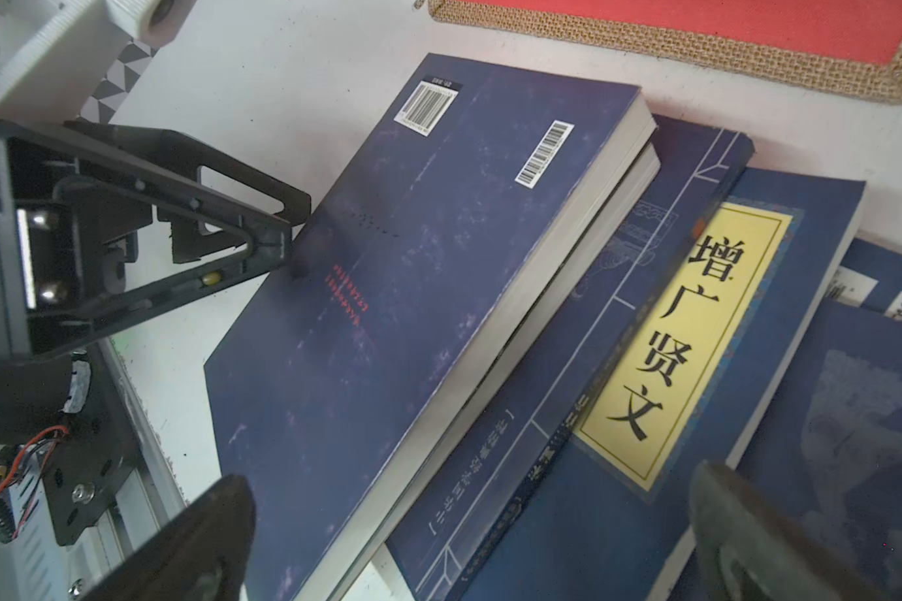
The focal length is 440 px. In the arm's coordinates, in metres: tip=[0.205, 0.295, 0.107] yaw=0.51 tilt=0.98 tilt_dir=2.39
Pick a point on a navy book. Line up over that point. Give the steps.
Navy book: pixel (591, 557)
Where the gripper would land: (515, 487)
Offset right in the image ≈ 0.022 m
Offset up in the image ≈ -0.017 m
Image right, in the arm's axes = (cos(yaw), sin(yaw)) = (cos(0.51), sin(0.51)) = (0.873, 0.488)
Image up, in the arm's axes = (-sin(yaw), cos(yaw)) = (-0.488, 0.873)
Move = offset right · image right + offset up · image up = 0.022 · (0.873, 0.488) + (-0.017) · (-0.488, 0.873) = (0.028, -0.004) m
Goal = tip + move = (0.205, 0.295) + (0.028, -0.004) = (0.233, 0.291) m
Length of the move = √(0.028² + (-0.004)²) = 0.028 m
Lined up to begin with (within 0.02 m)? 0.028 ≥ 0.02, so no
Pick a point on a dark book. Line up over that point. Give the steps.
Dark book: pixel (883, 282)
Where the gripper would land: (515, 487)
Offset right in the image ≈ 0.116 m
Offset up in the image ≈ 0.054 m
Image right, in the arm's axes = (cos(yaw), sin(yaw)) = (cos(0.51), sin(0.51)) = (0.873, 0.488)
Image up, in the arm's axes = (-sin(yaw), cos(yaw)) = (-0.488, 0.873)
Move = offset right · image right + offset up · image up = 0.116 · (0.873, 0.488) + 0.054 · (-0.488, 0.873) = (0.075, 0.104) m
Goal = tip + move = (0.205, 0.295) + (0.075, 0.104) = (0.280, 0.399) m
Length of the move = √(0.075² + 0.104²) = 0.128 m
Lined up to begin with (within 0.02 m)? 0.128 ≥ 0.02, so no
